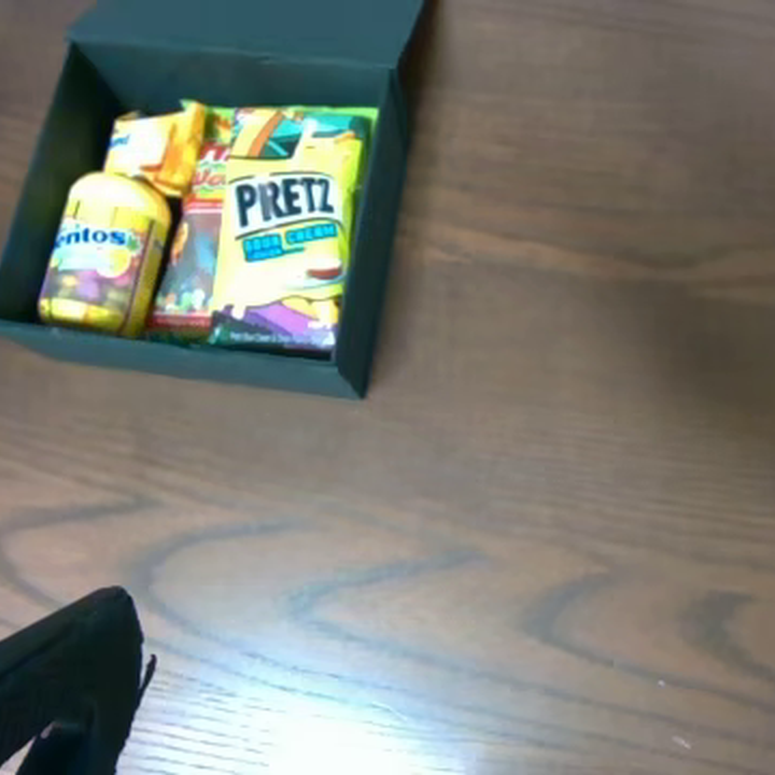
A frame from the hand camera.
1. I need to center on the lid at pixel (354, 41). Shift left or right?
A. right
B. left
B.
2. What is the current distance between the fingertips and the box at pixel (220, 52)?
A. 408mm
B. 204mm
A.
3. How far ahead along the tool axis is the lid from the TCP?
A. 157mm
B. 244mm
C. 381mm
C.
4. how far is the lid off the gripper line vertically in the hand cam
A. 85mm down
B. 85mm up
B.
